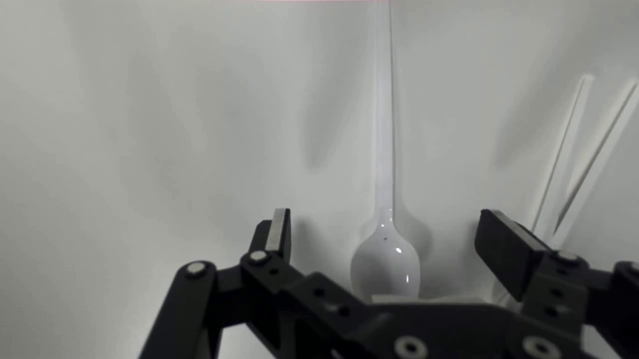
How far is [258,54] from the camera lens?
151 mm

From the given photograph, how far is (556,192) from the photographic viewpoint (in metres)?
0.175

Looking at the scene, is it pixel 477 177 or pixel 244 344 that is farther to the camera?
pixel 244 344

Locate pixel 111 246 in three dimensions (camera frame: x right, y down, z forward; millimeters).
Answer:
(-111, 37, 187)

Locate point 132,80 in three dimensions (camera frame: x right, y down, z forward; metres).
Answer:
(-0.082, -0.045, 0.155)

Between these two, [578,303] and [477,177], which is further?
[477,177]

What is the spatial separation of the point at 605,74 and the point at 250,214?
180 millimetres

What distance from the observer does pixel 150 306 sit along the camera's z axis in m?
0.203

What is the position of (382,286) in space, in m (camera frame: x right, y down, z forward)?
(0.039, 0.061, 0.195)

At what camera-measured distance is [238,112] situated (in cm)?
16.1

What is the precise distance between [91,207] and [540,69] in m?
0.229

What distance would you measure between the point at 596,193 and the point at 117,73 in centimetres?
24.3

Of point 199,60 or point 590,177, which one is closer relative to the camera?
point 199,60

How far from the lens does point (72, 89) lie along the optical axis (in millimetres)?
156

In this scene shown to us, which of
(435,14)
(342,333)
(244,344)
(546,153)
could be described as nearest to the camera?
(342,333)

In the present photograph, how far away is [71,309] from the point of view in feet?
0.669

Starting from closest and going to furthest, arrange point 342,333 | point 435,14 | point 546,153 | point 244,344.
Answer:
point 342,333, point 435,14, point 546,153, point 244,344

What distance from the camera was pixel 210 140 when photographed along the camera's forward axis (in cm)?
16.5

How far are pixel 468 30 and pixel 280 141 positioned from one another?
9.7 cm

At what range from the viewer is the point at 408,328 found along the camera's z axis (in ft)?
0.249

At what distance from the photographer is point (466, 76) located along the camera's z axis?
0.155 meters

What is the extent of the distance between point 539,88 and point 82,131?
215mm

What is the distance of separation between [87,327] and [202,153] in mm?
139
